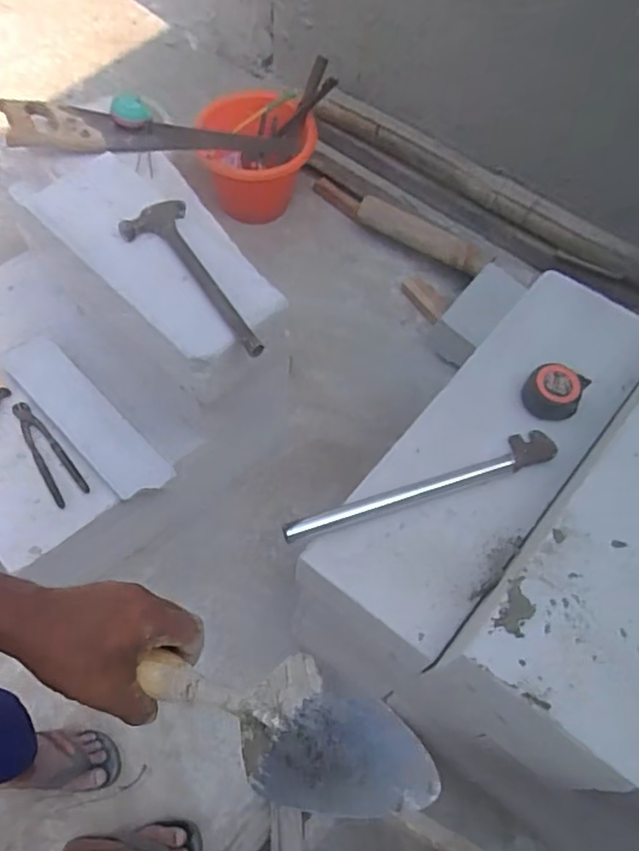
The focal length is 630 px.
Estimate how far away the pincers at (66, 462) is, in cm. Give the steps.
Edge pixels: (27, 404), (78, 488)
Physical size parallel to the image plane ≈ 17.6 cm
Size in the image = √((78 − 27)² + (488 − 404)²) = 98 px
Depth = focal length × physical size ÷ size in the image = 630 × 17.6 ÷ 98 = 113.1 cm
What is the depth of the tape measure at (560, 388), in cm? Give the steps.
Edge pixels: (566, 366), (539, 419)
Physical size parallel to the image plane ≈ 8.0 cm
Size in the image = √((566 − 539)² + (419 − 366)²) = 59 px
Depth = focal length × physical size ÷ size in the image = 630 × 8.0 ÷ 59 = 85.4 cm
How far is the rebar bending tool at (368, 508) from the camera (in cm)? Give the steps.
Edge pixels: (282, 529), (555, 442)
Physical size parallel to the image plane ≈ 36.1 cm
Size in the image = √((555 − 282)² + (529 − 442)²) = 287 px
Depth = focal length × physical size ÷ size in the image = 630 × 36.1 ÷ 287 = 79.2 cm
